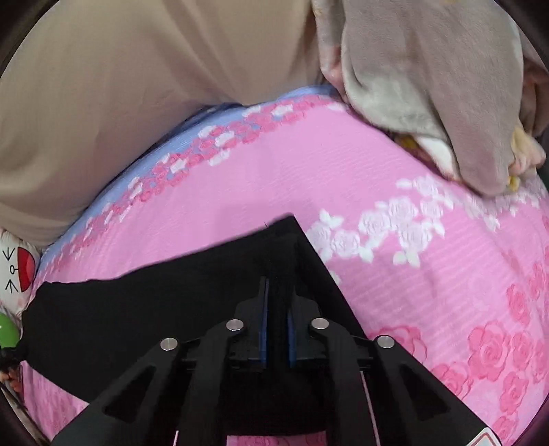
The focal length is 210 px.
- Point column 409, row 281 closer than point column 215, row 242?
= yes
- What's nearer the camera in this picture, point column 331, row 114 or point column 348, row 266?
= point column 348, row 266
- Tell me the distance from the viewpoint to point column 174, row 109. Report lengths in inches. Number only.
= 13.4
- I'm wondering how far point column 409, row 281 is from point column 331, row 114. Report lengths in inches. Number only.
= 9.8
